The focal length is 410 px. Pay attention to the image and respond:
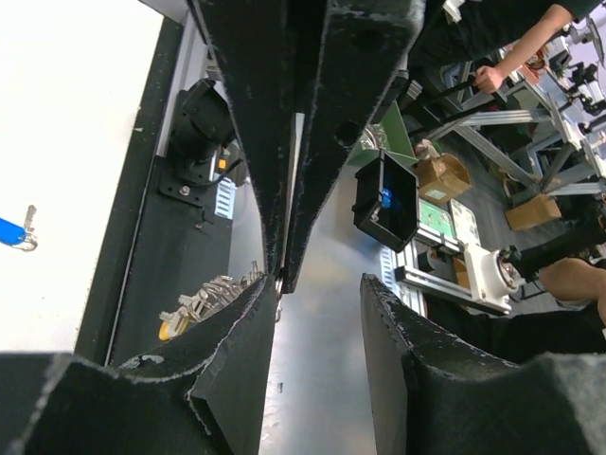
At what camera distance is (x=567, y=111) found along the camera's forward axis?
299.1 cm

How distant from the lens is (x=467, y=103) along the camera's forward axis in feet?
6.432

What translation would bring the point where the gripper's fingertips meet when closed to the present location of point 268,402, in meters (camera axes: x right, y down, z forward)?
(-0.053, 0.216, 0.405)

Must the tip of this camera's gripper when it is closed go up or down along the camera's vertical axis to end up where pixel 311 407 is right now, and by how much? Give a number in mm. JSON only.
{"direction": "down", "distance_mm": 241}

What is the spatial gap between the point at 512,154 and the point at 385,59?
406.4 centimetres

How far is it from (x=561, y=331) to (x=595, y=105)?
9.318 ft

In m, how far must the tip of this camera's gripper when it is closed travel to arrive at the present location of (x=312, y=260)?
0.564

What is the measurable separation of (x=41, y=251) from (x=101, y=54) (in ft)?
1.023

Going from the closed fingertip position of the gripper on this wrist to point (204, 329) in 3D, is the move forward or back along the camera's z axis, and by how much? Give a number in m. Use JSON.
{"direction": "back", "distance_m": 0.058}

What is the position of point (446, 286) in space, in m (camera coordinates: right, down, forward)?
(0.328, 0.135, 0.920)

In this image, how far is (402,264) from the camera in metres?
0.866

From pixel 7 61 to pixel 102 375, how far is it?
2.047 ft

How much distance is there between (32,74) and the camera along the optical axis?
52.8 centimetres

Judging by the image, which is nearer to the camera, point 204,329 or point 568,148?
point 204,329

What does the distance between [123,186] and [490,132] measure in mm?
3453

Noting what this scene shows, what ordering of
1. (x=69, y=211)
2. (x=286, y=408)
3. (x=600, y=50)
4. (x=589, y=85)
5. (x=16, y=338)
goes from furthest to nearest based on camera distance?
1. (x=589, y=85)
2. (x=600, y=50)
3. (x=286, y=408)
4. (x=69, y=211)
5. (x=16, y=338)

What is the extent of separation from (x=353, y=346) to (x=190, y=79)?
52.7 cm

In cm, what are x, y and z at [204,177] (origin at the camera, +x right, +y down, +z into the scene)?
(-14.6, -7.4, 62.0)

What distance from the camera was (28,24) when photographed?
21.71 inches

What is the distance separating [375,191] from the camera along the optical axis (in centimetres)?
79.0

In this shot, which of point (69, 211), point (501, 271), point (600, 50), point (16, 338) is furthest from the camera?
point (600, 50)

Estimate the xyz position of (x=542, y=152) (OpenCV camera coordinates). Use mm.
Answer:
(2159, -679, 3579)

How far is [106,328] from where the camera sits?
1.537 feet

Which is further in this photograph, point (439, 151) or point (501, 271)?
point (439, 151)

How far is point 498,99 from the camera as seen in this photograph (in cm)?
175.4

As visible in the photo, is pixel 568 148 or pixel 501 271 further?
pixel 568 148

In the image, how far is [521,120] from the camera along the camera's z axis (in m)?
2.862
